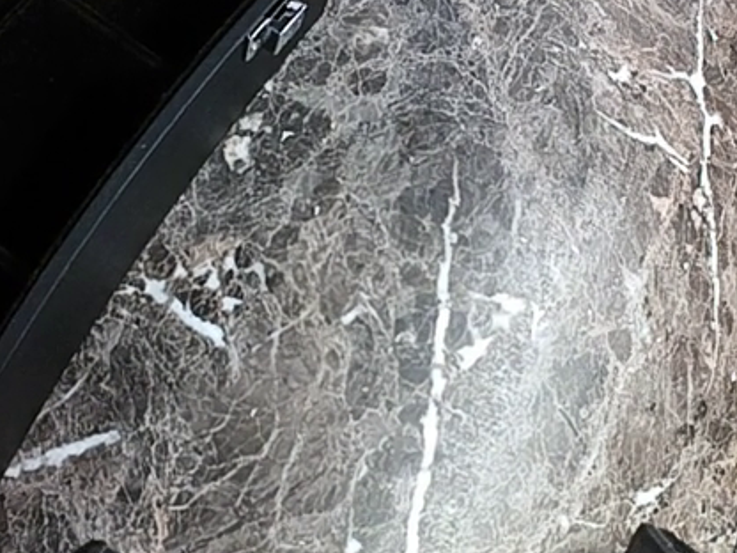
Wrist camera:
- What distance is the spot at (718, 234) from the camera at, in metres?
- The camera is 0.316 metres from the spot at (718, 234).
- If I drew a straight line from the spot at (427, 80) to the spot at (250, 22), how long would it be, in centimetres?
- Roughly 12.2 centimetres.
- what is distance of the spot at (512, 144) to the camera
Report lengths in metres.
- About 0.285 metres.
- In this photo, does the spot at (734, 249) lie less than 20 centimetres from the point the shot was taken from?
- No.
